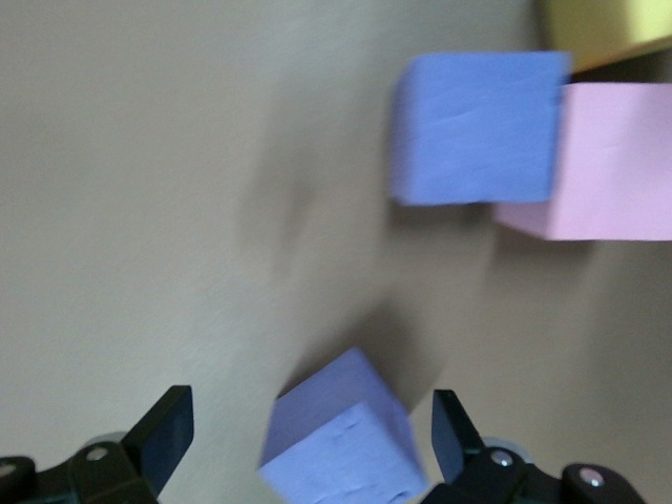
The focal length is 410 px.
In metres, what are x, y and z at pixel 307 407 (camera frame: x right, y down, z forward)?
(-0.017, 0.080, 0.214)

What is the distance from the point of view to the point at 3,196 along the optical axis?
0.724 feet

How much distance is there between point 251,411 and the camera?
25.3cm

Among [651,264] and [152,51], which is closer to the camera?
[152,51]

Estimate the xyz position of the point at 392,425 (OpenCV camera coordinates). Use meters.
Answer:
(0.027, 0.085, 0.204)

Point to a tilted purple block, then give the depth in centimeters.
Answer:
(340, 436), 18.9 centimeters

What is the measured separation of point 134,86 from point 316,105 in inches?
3.75

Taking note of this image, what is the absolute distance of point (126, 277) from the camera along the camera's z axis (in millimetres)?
232

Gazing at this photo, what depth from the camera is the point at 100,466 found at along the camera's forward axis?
102 millimetres

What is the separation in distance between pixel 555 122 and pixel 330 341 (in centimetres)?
16.2

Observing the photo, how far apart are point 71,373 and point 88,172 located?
121 millimetres

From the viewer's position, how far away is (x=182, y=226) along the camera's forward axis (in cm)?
22.7

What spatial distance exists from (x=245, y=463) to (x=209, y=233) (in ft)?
0.49

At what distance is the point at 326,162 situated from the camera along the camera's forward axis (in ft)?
0.73

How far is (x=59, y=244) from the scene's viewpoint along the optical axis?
0.745ft

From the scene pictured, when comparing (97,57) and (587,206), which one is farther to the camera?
(97,57)

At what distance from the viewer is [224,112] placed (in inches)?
8.46

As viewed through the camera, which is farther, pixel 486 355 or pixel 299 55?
pixel 486 355
